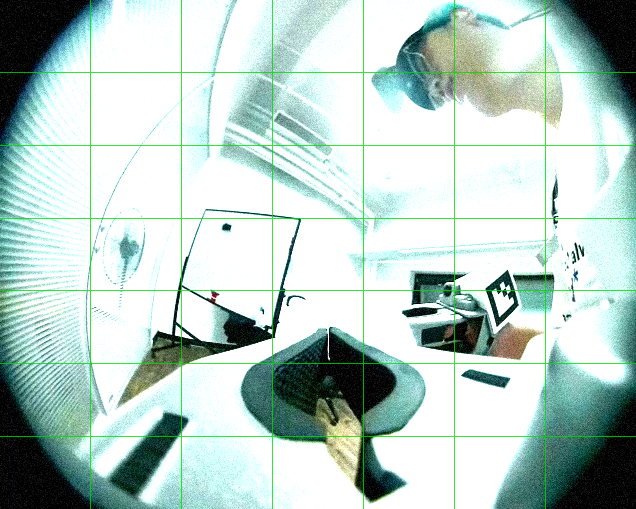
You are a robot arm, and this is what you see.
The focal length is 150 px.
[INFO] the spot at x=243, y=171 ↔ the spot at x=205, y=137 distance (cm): 85.6
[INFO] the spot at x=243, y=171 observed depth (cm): 187.9
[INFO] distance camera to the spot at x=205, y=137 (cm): 102.6
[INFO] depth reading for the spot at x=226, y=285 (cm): 114.7
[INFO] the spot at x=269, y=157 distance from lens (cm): 176.1
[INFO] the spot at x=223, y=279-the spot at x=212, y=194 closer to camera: spot at x=223, y=279
